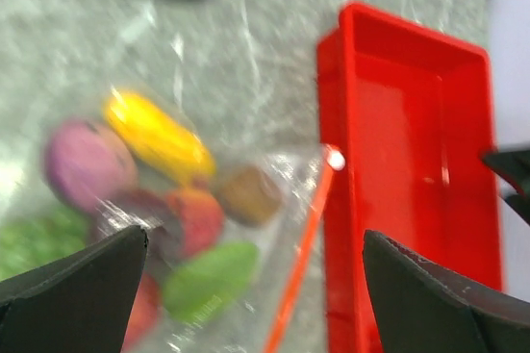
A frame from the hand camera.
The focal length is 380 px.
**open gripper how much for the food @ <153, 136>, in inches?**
2 in, roughly.

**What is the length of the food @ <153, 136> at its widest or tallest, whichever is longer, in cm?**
It measures roughly 11 cm.

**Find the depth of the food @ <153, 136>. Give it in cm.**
33 cm or so.

